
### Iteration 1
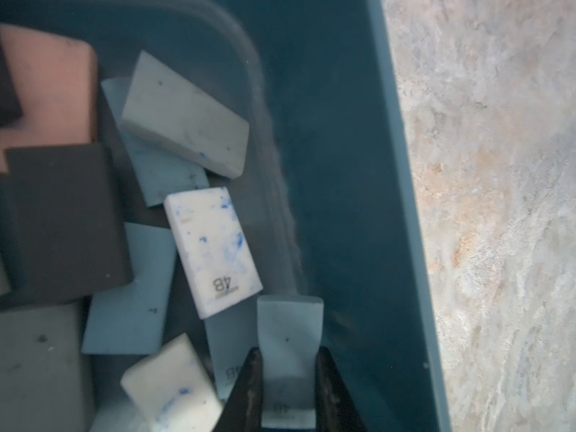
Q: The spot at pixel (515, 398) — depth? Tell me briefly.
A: Close to 7.9 in.
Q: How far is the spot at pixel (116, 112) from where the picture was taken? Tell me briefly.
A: Roughly 3.5 in from the viewpoint.
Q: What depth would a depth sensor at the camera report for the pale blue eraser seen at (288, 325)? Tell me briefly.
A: About 3.5 in.
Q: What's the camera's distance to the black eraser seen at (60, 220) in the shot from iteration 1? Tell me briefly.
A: 3.0 in.
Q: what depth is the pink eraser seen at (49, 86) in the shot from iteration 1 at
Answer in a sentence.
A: The camera is 3.2 in from the pink eraser seen at (49, 86) in the shot from iteration 1.

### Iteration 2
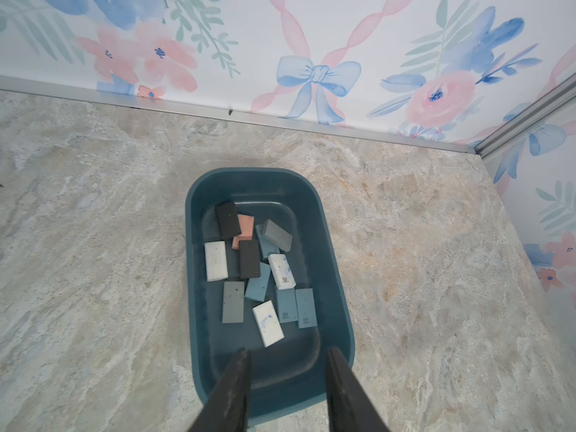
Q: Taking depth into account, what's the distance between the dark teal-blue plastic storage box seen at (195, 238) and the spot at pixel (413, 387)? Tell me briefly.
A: About 13.4 in, straight-line.
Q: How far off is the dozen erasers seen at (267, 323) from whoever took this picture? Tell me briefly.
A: Somewhere near 11.4 in.
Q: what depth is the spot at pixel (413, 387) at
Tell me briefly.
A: Around 12.8 in.
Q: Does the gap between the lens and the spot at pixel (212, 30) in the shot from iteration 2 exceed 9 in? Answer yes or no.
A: Yes.
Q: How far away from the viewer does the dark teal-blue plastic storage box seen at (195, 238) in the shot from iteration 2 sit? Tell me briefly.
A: Somewhere near 10.5 in.
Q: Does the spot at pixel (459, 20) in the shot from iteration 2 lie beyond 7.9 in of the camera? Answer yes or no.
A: Yes.
